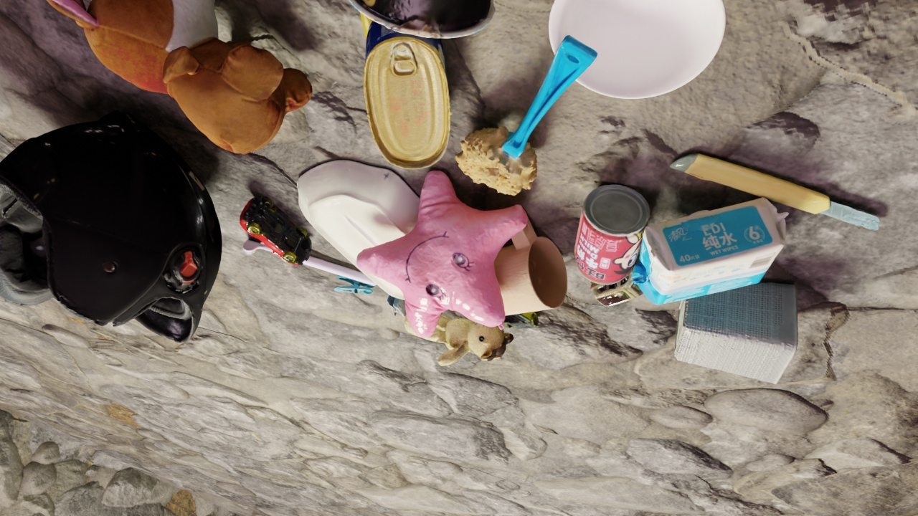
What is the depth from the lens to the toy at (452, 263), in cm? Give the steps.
Edges: (520, 206), (413, 331)
Actual span across the line of sight: about 18.2 cm
Span in the image = sqrt((520 - 413)^2 + (331 - 206)^2) = 165 px
Focal length: about 660 px
Depth = focal length * actual span / span in the image = 660 * 18.2 / 165 = 72.8 cm
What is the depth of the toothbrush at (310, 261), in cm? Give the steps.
Edges: (243, 246), (367, 277)
Actual span across the line of sight: about 17.7 cm
Span in the image = sqrt((367 - 243)^2 + (277 - 246)^2) = 128 px
Depth = focal length * actual span / span in the image = 660 * 17.7 / 128 = 91.3 cm
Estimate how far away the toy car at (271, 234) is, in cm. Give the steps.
Edges: (244, 206), (307, 259)
Actual span across the line of sight: about 10.5 cm
Span in the image = sqrt((307 - 244)^2 + (259 - 206)^2) = 82 px
Depth = focal length * actual span / span in the image = 660 * 10.5 / 82 = 84.5 cm
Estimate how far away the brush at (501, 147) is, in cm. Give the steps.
Edges: (569, 35), (491, 188)
Actual span across the line of sight: about 14.6 cm
Span in the image = sqrt((569 - 491)^2 + (188 - 35)^2) = 172 px
Depth = focal length * actual span / span in the image = 660 * 14.6 / 172 = 56.0 cm
